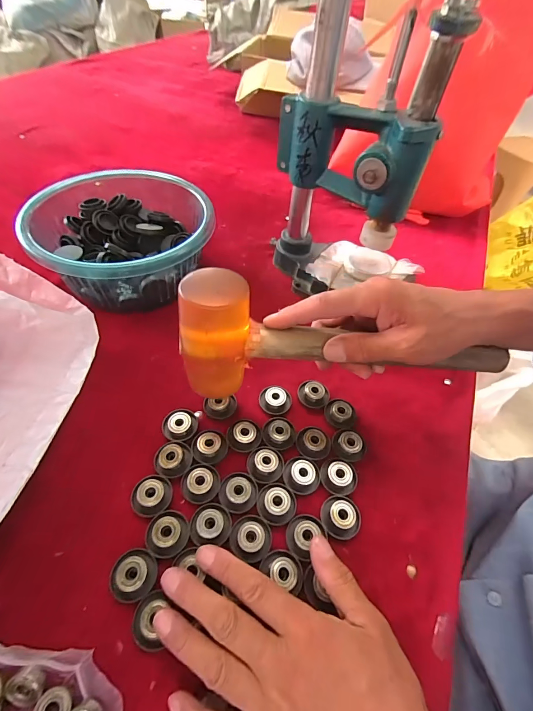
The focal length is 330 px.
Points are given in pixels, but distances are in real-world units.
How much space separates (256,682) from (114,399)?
10.02 inches

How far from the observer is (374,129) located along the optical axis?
32.7 centimetres

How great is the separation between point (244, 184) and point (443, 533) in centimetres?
62.7

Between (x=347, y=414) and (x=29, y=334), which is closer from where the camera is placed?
(x=347, y=414)

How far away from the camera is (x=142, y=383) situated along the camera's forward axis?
360 millimetres

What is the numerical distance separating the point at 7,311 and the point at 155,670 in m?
0.382

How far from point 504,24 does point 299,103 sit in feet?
1.256

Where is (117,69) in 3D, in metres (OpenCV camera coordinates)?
(-0.456, -0.872, 1.022)

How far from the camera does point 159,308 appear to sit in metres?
0.420

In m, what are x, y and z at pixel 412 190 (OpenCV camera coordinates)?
(0.149, -0.168, 0.342)

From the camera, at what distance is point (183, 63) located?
3.736ft

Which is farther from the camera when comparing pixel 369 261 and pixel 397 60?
pixel 369 261

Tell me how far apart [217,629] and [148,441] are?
0.537 ft

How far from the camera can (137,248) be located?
438mm

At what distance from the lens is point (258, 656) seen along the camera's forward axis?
0.203 meters

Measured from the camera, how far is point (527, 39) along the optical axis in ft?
1.546

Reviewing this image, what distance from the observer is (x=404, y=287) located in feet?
0.793

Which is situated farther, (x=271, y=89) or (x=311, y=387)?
(x=271, y=89)

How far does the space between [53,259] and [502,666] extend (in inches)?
21.53

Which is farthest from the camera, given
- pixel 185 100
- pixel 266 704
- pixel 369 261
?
pixel 185 100

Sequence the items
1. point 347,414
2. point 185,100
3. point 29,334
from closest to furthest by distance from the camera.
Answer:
point 347,414, point 29,334, point 185,100

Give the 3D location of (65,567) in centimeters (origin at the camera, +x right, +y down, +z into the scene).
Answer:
(-15.1, 16.0, 25.2)

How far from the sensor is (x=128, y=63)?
1075 mm
